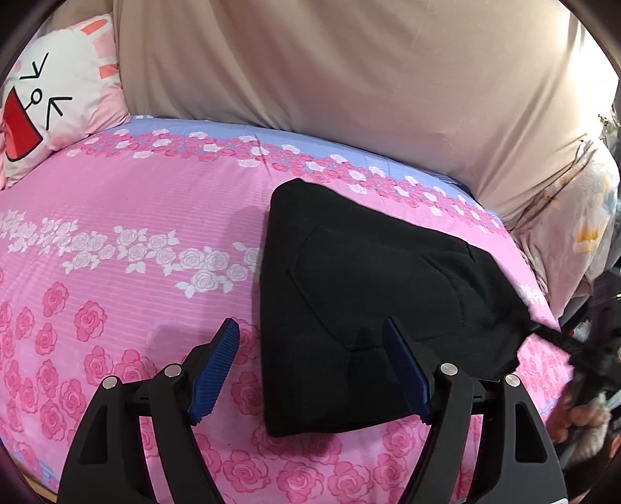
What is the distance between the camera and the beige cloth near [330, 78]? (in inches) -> Its depth is about 14.1 inches.
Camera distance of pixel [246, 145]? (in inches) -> I'd say 16.2 inches.
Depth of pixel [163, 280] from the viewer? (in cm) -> 18.8 centimeters or so.
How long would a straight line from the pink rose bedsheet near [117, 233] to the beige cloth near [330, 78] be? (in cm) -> Roughly 43.6 centimeters in a straight line.
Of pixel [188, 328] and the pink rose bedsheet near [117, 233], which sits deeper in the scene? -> Looks like the pink rose bedsheet near [117, 233].
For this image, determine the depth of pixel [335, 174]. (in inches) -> Roughly 17.0 inches.
